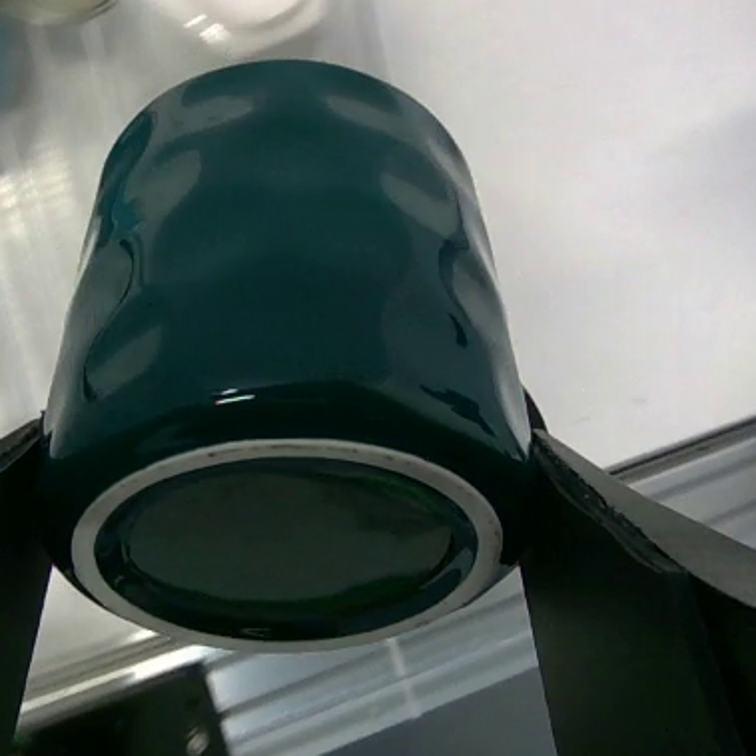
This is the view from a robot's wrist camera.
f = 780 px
**Question:** Give me the depth of the dark teal mug @ (290, 431). Report lengths in cm. No need to be exact. Return JSON.
**Answer:** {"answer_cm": 10}

**Question:** I'm about to grab the dark teal mug @ (290, 431). How wide is it, in cm? No need to be exact. Return JSON.
**Answer:** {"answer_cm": 7}

**Question:** Sanity check: how long is the dark teal mug @ (290, 431) really, in cm? No need to be exact. Return JSON.
**Answer:** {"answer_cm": 11}

